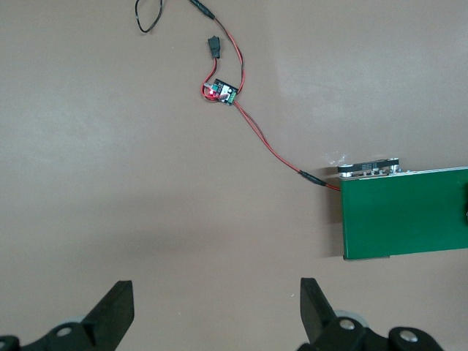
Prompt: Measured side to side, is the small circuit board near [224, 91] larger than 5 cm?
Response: Nope

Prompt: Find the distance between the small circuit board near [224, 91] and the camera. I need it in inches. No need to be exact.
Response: 21

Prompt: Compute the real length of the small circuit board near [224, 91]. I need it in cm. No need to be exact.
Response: 5

